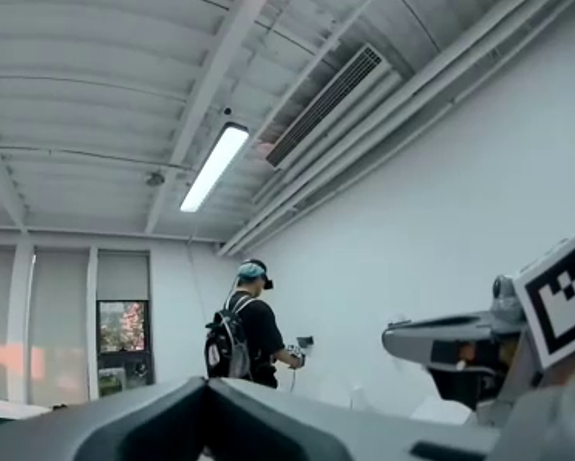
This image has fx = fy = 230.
(1) Pixel <93, 170> and pixel <244, 257>: which of them is farther from the lens?
Solution: Looks like pixel <244, 257>.
(2) Give me the depth of pixel <87, 84>. [m]
Solution: Estimated at 1.08 m.
(3) Estimate the distance that separates pixel <47, 76> and pixel <93, 170>. [m]
Solution: About 1.03 m apart.
(4) Please determine how far apart pixel <87, 84> and pixel <45, 285> are. [m]
Solution: 2.45 m
(5) How far are pixel <244, 257> and pixel <39, 226> from each other? [m]
Solution: Around 3.06 m.
(6) Is pixel <47, 76> farther from the camera than pixel <39, 226>, or is it the other way around?
Solution: Pixel <39, 226> is farther.
(7) Depth reading at pixel <45, 285>? [m]
Solution: Maybe 1.77 m.
(8) Taking 2 m as the threshold, is pixel <192, 368> beyond it from the camera?
Solution: Yes
